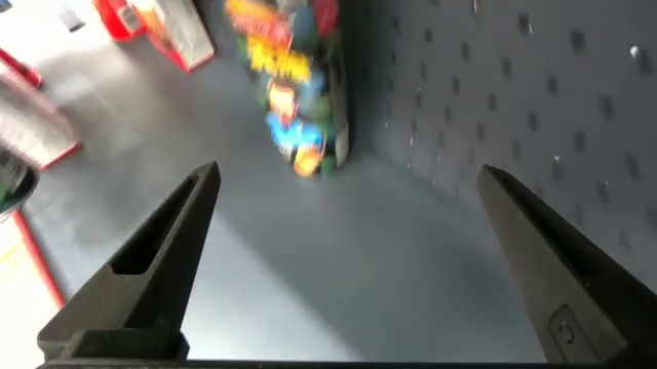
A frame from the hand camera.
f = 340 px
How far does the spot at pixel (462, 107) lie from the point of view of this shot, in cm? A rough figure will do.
The depth is 23 centimetres.
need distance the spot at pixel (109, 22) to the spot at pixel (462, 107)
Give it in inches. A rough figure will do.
Estimated: 20 inches.
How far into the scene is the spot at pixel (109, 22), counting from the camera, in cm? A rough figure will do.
Around 48 centimetres.
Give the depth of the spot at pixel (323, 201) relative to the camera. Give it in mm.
I'd say 322 millimetres.
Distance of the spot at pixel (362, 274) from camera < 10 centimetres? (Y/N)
N
